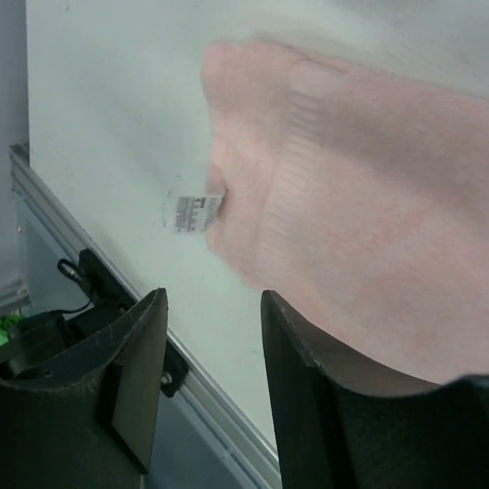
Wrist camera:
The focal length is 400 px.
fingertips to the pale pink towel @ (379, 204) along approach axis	8 cm.
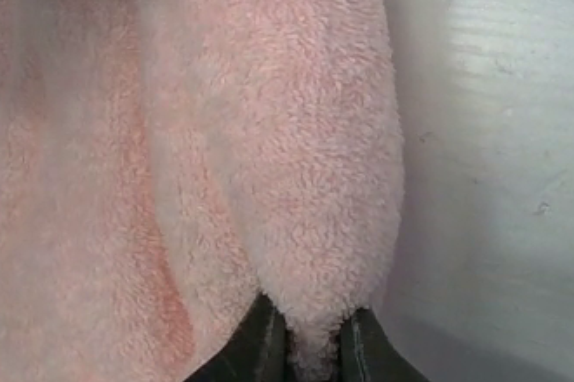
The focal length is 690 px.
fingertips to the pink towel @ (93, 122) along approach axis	5 cm.
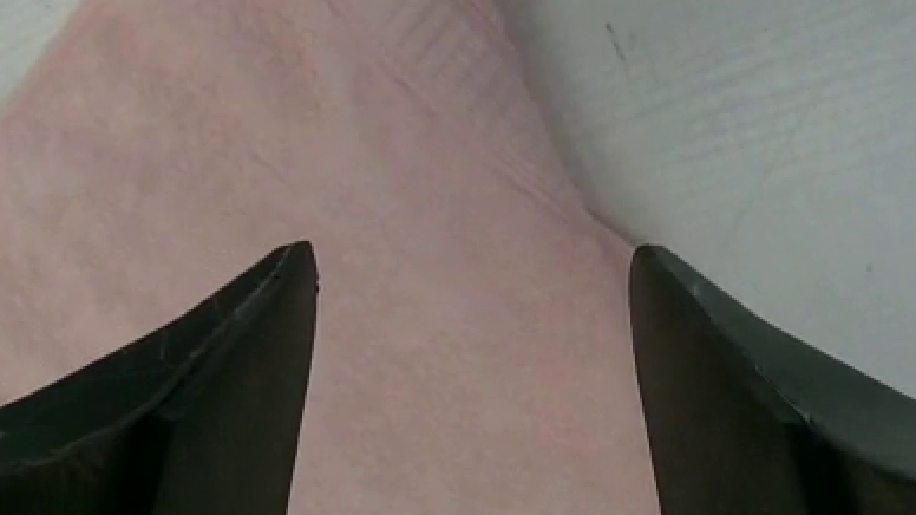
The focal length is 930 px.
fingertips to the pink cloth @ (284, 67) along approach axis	10 cm.
